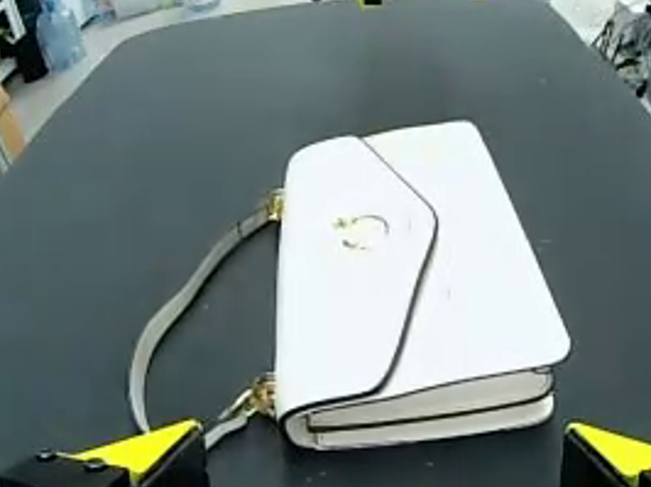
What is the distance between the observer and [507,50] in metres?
0.56

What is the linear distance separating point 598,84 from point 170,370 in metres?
0.49

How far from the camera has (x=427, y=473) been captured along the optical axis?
0.761 feet

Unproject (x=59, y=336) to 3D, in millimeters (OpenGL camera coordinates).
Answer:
(-192, -64, -333)

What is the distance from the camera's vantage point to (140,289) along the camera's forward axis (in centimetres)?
35.6

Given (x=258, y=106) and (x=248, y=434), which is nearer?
(x=248, y=434)

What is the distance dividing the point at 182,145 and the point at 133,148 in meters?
0.06

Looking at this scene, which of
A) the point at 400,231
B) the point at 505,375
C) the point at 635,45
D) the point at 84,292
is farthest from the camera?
the point at 635,45

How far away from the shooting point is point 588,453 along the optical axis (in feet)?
0.29

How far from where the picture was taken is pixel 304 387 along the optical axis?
22.1 cm

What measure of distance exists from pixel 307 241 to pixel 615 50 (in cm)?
221.6

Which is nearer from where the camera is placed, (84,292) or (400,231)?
(400,231)

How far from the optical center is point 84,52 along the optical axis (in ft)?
11.04

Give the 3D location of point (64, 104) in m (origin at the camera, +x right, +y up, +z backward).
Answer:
(-0.369, 0.194, -0.645)

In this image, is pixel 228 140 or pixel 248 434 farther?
pixel 228 140

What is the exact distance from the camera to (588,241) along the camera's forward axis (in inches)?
12.74

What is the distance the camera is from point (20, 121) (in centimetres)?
276.7

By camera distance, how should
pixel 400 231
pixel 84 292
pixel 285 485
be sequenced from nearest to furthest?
pixel 285 485 → pixel 400 231 → pixel 84 292

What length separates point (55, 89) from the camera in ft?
9.92

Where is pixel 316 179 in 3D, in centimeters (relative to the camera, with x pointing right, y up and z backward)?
(-0.6, 4.1, -32.9)

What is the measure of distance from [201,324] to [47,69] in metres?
3.78

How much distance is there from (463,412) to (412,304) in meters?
0.06

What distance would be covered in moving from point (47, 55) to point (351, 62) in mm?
3504
